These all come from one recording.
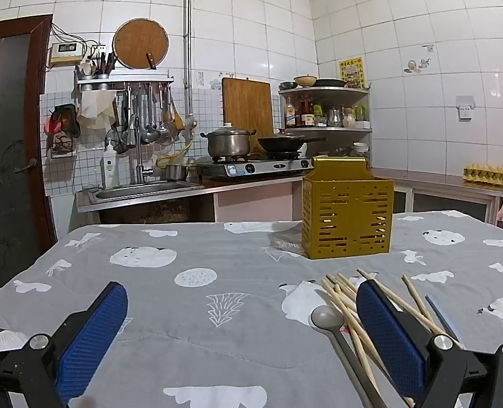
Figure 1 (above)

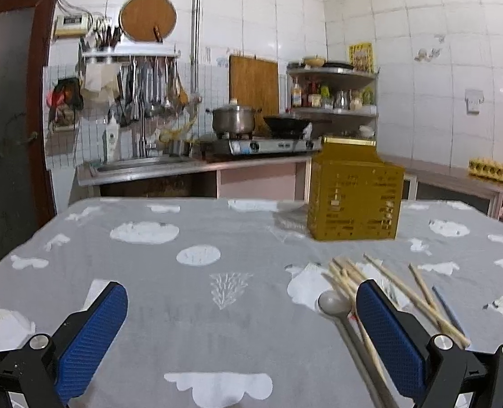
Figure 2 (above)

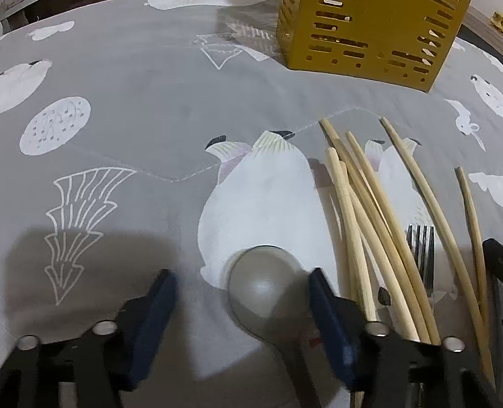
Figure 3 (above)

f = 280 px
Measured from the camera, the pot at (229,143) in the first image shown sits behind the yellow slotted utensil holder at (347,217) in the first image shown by 4 feet.
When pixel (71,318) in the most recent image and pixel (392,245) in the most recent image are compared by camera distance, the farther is pixel (392,245) in the most recent image.
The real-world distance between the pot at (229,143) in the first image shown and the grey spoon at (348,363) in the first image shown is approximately 5 feet.
